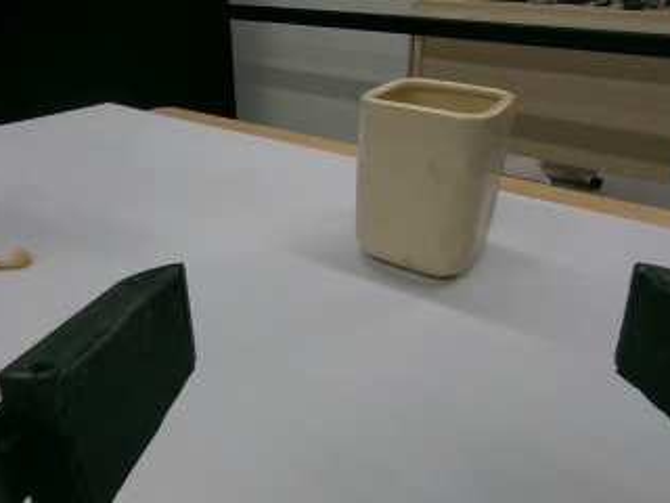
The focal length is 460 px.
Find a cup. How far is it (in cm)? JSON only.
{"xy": [434, 175], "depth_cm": 25.6}
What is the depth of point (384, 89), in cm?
28.8
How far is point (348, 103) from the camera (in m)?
1.63
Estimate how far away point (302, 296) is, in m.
0.28
